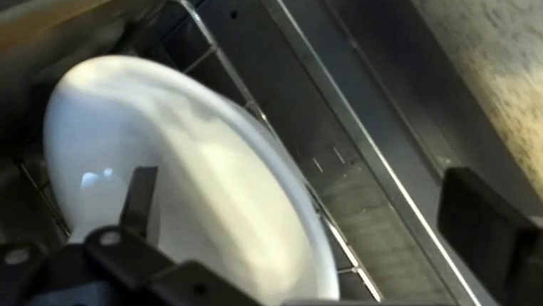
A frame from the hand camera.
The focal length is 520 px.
Prompt: What is the distance between the point at (470, 197) and the white bowl at (214, 174), measured point to point?
Response: approx. 9.2 centimeters

Prompt: Which is the closer of the two, the point at (179, 209) or the point at (169, 76)?
Response: the point at (169, 76)

Prompt: Depth check: which is nearer the camera, the point at (470, 197) or the white bowl at (214, 174)?
Response: the point at (470, 197)

Prompt: Give the depth of the point at (425, 127) relative to the camera.
Response: approx. 22.9 centimeters

Prompt: How far from the camera would you say the point at (310, 52) is?
Response: approx. 21.4 centimeters

